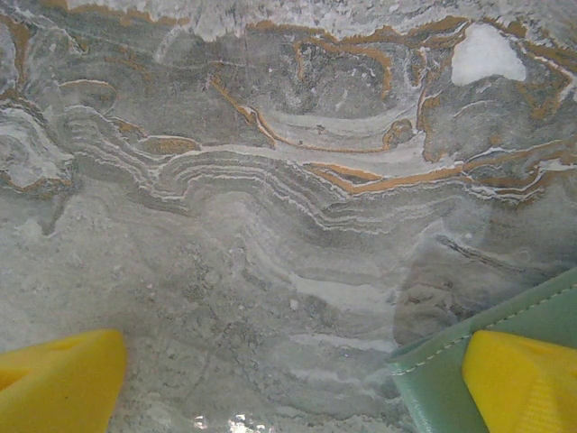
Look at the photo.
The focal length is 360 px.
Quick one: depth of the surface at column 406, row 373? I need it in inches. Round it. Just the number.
4

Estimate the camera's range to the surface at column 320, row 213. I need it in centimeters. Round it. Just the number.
10

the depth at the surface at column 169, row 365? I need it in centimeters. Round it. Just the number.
10

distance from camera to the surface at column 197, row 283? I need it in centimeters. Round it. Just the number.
10

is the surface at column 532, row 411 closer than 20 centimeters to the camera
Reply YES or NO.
YES

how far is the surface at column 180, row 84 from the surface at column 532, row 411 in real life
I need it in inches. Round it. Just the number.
5

